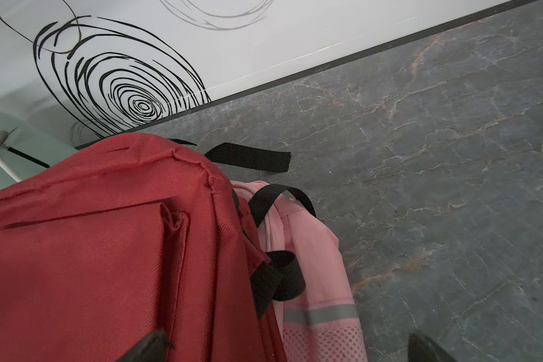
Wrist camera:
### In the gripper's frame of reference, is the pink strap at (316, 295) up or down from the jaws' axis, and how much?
85 mm down.

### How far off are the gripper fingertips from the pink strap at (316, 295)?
Roughly 116 mm.

